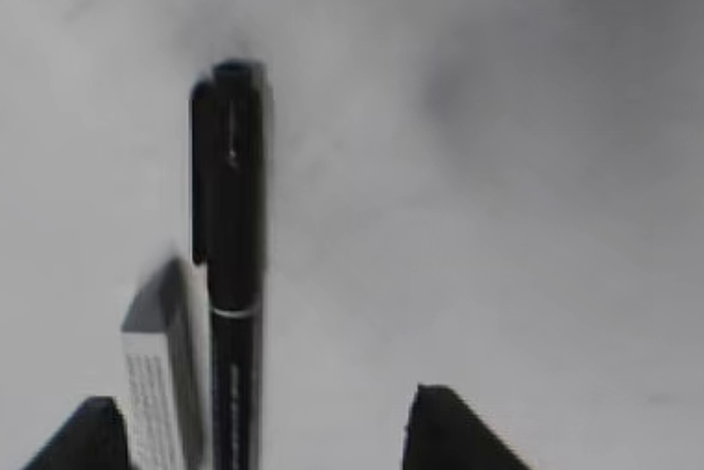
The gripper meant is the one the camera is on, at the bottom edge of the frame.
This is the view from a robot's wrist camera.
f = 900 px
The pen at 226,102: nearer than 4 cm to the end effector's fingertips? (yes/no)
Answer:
no
